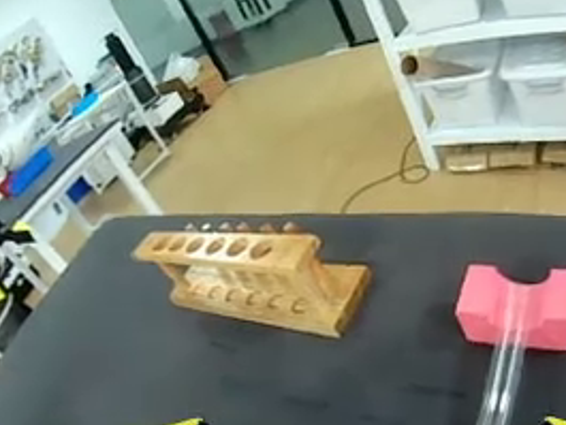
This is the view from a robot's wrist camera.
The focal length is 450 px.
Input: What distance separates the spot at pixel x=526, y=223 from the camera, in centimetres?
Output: 35.4 centimetres
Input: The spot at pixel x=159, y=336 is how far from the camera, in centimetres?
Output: 49.2 centimetres
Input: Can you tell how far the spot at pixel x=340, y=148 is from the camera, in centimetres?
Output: 233.3 centimetres
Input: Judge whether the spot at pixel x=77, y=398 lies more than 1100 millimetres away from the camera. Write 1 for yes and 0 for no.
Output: 0
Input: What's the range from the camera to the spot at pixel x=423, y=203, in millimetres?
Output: 1667 millimetres
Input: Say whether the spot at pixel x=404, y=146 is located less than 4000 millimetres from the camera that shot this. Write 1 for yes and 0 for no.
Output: 1
